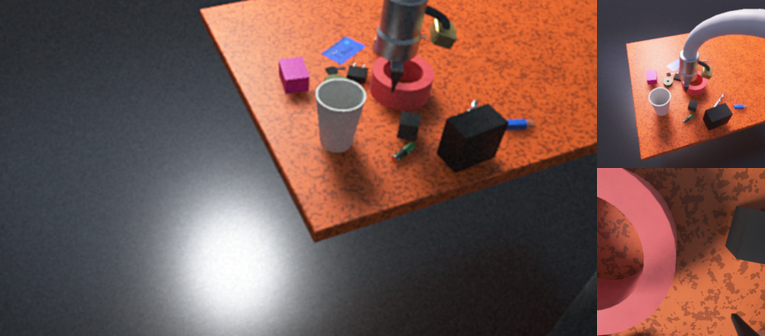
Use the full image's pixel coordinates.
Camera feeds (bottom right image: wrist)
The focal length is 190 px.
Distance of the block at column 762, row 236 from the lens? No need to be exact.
13cm
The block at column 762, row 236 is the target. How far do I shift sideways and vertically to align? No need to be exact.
right: 7cm; up: 4cm
